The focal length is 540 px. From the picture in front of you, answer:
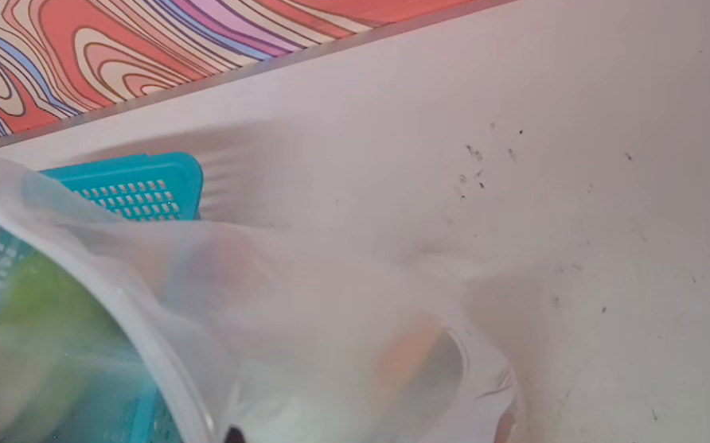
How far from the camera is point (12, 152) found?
26.30 inches

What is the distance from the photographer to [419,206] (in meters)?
0.469

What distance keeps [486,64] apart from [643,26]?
11.6 centimetres

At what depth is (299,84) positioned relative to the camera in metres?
0.574

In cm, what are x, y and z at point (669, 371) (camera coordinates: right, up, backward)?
(17.2, -7.7, -38.0)

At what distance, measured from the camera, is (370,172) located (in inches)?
19.49

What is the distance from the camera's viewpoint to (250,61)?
2.076ft

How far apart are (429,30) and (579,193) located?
215 mm

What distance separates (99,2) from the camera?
0.546 meters

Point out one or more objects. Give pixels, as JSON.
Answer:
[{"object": "bag", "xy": [348, 307]}]

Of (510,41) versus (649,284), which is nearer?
(649,284)

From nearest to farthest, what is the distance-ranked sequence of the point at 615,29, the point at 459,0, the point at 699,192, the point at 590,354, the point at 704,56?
the point at 590,354 < the point at 699,192 < the point at 704,56 < the point at 615,29 < the point at 459,0

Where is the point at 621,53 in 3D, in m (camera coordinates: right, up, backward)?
(0.206, 0.131, -0.492)

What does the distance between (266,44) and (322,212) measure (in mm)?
238

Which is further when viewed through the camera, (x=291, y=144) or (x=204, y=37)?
(x=204, y=37)

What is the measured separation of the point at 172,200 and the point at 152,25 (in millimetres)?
254

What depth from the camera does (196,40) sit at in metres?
0.601

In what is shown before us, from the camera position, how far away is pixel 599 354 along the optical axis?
0.392m
